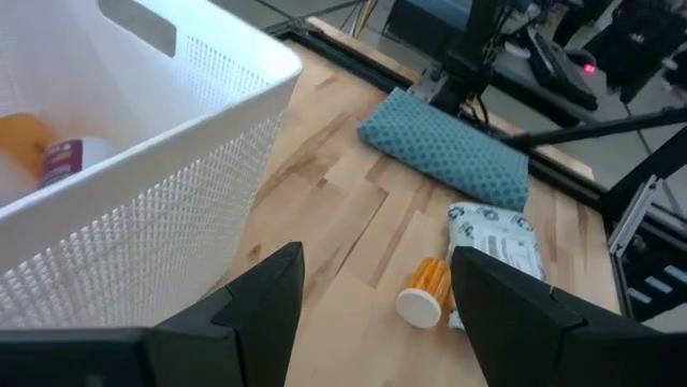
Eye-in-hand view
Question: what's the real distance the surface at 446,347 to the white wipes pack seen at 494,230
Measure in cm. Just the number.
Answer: 18.0

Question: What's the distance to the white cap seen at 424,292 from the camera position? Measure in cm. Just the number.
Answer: 35.2

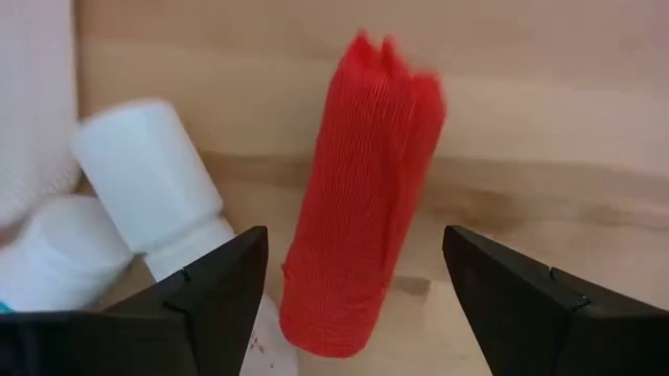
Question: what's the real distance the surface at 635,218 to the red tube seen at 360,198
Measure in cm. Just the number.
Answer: 11.7

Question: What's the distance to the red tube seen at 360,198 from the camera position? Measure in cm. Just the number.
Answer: 11.6

